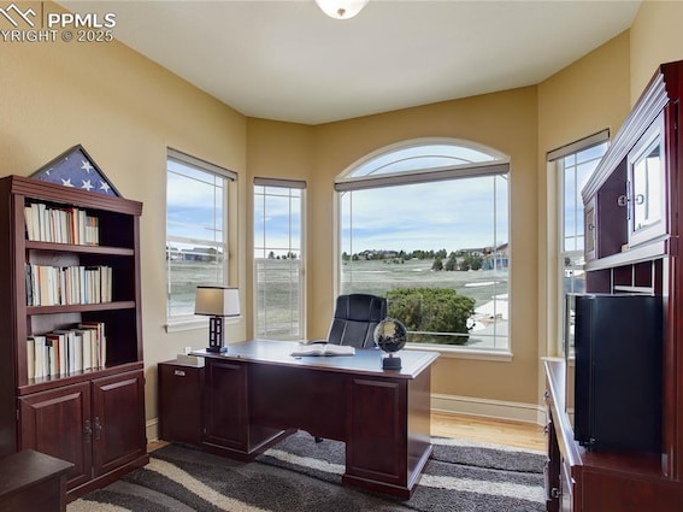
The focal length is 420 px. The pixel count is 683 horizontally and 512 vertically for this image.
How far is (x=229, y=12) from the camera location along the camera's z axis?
2720mm

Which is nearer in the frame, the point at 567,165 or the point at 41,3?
the point at 41,3

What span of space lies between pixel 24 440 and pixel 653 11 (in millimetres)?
4185

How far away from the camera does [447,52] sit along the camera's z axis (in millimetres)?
3169

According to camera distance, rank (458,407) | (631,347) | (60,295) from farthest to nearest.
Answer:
(458,407)
(60,295)
(631,347)

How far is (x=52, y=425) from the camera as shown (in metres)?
2.35

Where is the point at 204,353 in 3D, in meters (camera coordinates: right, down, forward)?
(-1.01, 0.72, 3.11)

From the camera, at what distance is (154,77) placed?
3437 millimetres

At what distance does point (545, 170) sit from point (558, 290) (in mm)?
1050

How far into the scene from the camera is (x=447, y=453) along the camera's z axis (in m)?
3.00

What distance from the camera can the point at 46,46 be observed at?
8.78 ft

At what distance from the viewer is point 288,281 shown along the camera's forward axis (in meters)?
4.62

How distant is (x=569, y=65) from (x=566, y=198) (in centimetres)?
106

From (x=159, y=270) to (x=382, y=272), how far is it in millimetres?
2164

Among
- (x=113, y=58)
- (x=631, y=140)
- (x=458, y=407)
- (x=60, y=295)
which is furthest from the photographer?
(x=458, y=407)

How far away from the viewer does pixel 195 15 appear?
9.06ft

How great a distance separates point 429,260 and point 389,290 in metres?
0.53

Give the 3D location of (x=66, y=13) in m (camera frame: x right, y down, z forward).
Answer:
(-1.76, -1.56, 2.74)

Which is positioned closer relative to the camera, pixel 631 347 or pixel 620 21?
pixel 631 347

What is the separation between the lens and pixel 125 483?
2628mm

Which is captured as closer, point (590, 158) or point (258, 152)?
point (590, 158)

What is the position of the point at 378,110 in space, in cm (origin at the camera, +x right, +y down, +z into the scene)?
(39, -150, 431)

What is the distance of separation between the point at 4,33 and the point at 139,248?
1.42 meters
